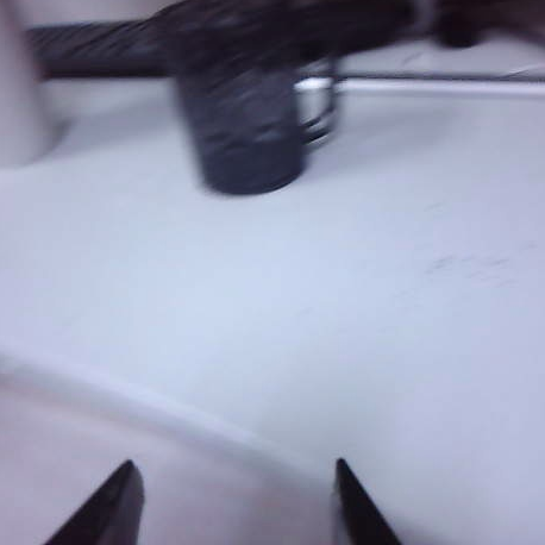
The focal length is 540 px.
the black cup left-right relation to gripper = left
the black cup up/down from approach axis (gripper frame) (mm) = up by 26
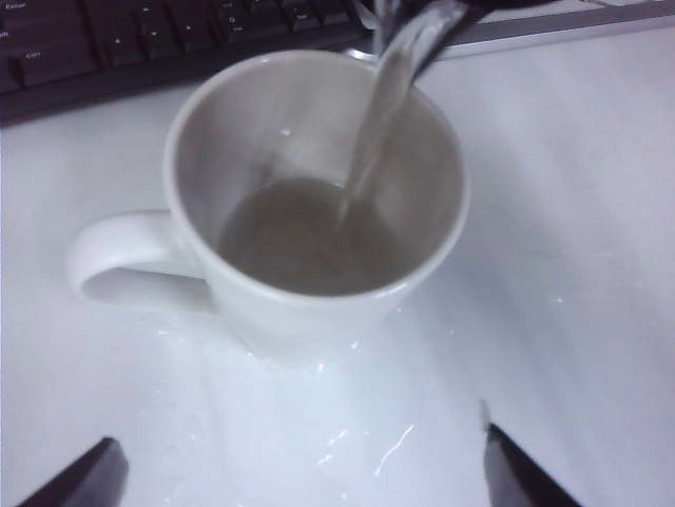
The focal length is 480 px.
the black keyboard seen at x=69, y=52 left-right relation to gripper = left
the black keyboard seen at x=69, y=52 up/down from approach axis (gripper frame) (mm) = up by 50
